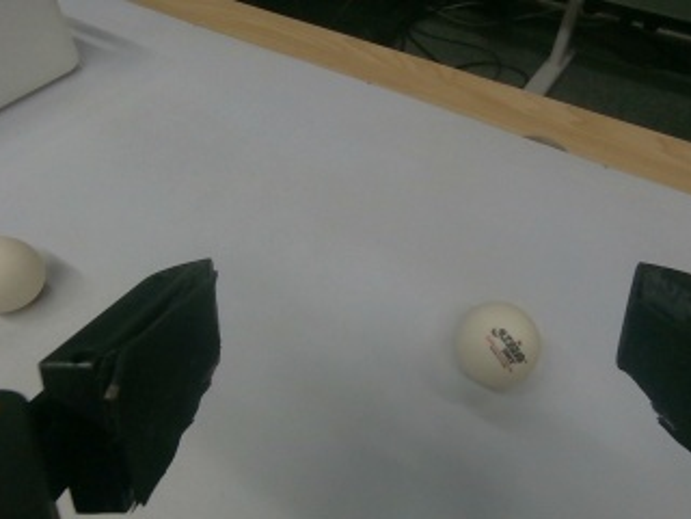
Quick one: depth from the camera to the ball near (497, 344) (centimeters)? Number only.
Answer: 20.5
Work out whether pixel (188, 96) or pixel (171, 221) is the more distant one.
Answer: pixel (188, 96)
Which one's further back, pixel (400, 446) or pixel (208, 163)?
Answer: pixel (208, 163)
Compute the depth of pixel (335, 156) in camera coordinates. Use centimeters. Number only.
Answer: 34.3
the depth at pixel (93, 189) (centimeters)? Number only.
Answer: 32.4
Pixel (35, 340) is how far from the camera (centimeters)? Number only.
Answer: 25.2
